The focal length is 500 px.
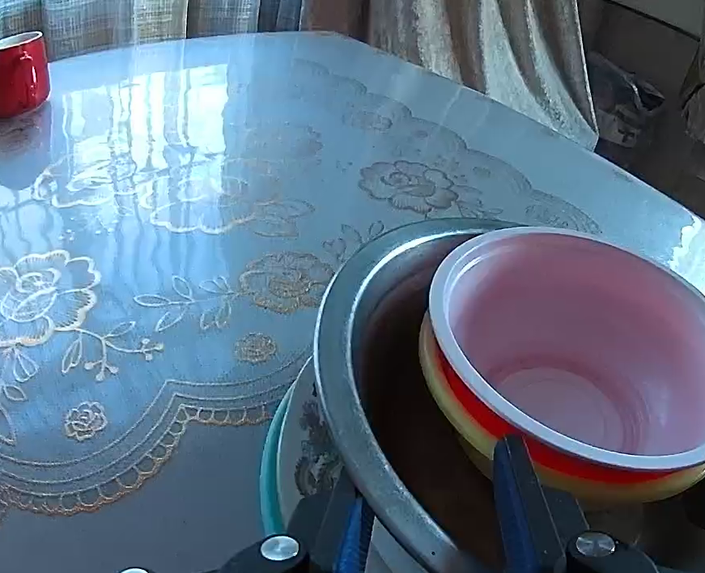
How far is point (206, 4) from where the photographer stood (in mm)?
979

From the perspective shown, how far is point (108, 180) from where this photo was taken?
363 mm

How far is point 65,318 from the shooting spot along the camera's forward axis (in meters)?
0.25

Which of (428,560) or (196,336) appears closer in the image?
(428,560)

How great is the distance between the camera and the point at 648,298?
6.76 inches

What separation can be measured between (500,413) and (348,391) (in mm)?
38

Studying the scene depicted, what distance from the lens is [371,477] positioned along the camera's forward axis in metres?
0.10

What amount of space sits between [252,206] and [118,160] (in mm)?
149

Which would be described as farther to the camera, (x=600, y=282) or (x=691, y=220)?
(x=691, y=220)

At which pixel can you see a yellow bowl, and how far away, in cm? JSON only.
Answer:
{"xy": [438, 378], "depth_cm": 13.4}

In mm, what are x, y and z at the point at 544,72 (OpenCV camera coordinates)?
(548, -653, 1312)

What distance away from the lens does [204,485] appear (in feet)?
0.61

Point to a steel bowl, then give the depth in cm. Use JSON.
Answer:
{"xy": [349, 402], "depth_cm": 11.8}

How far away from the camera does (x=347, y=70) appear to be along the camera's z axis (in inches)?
26.75

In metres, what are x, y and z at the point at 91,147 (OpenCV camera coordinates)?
(-0.249, -0.131, 0.410)

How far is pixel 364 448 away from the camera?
0.11 meters

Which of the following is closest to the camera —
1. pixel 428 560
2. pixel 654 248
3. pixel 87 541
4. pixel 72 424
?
pixel 428 560

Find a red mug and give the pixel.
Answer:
(14,74)

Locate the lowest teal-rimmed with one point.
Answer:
(276, 483)

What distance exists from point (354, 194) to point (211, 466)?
24.9 cm

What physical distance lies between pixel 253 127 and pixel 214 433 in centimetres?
34.7
